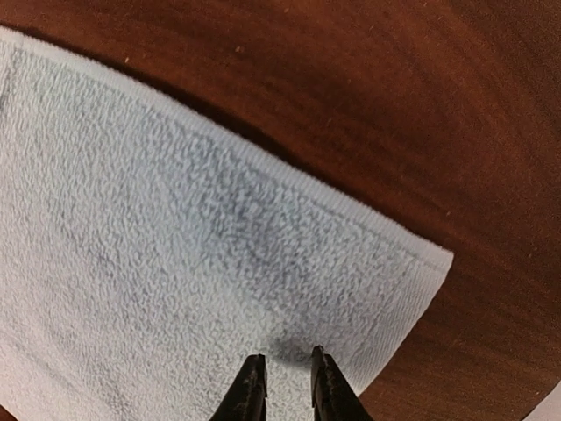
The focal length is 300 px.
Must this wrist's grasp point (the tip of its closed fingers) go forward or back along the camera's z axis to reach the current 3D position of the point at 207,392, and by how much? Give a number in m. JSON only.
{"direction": "forward", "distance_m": 0.020}

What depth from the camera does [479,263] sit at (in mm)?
92

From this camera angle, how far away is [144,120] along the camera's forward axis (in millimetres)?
85

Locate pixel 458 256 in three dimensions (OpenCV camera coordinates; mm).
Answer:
(61, 17, 92)

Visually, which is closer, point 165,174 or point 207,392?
point 165,174

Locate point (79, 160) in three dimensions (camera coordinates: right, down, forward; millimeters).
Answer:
(-75, -18, 90)

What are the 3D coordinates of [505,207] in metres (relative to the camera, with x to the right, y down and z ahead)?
(0.079, 0.000, 0.087)

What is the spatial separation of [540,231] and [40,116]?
204 millimetres

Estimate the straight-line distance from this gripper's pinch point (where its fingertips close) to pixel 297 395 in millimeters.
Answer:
29

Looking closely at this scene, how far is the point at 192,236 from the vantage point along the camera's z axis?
0.307 feet

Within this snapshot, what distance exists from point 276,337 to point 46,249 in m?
0.105

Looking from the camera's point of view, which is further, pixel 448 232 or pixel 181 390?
pixel 181 390

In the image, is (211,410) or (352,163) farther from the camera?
(211,410)

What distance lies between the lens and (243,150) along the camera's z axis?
8.7 centimetres

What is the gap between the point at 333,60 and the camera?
80 mm

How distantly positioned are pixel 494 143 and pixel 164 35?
4.53 inches

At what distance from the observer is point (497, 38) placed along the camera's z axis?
2.87 inches

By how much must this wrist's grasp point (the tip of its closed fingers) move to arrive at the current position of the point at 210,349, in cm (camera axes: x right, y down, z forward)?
(-3.1, 0.0, 1.3)

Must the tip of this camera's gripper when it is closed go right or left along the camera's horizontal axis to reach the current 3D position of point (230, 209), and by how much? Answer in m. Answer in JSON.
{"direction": "left", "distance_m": 0.019}

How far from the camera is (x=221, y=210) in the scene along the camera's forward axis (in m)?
0.091

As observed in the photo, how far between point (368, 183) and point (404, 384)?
0.090 m

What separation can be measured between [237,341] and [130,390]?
75 millimetres

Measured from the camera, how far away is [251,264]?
3.75 inches

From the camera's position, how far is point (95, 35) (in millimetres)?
79
